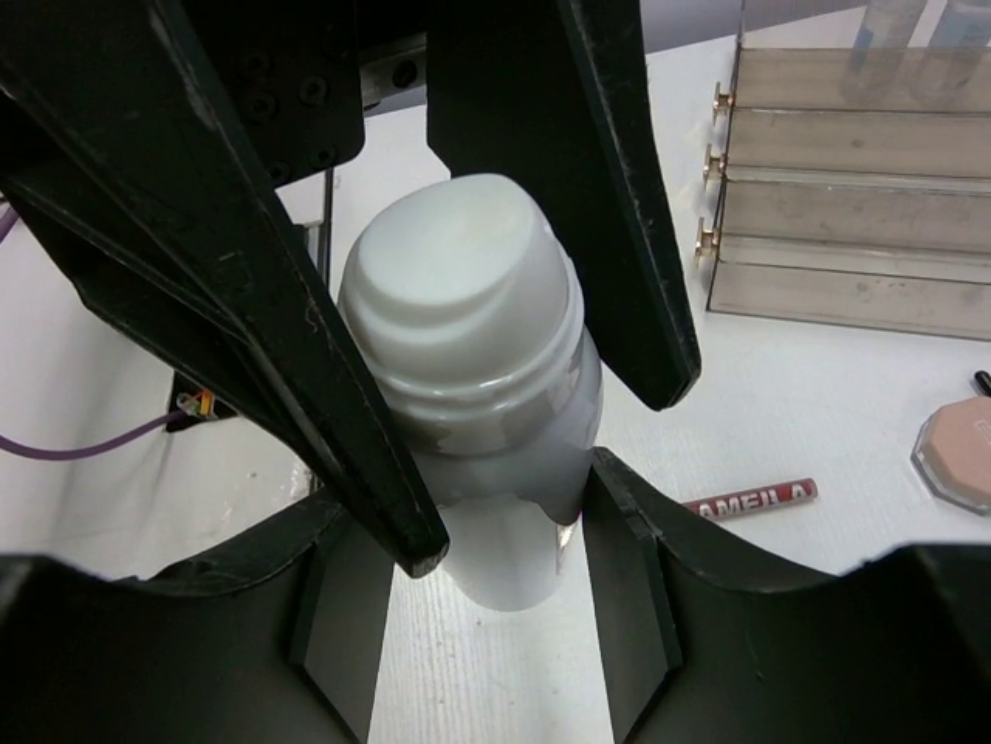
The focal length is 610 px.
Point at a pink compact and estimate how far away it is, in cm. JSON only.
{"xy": [953, 453], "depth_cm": 35.8}
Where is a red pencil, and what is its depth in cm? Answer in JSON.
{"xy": [751, 496], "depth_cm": 38.1}
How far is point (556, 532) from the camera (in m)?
0.130
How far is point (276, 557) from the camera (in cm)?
7.8
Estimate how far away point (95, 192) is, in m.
0.086
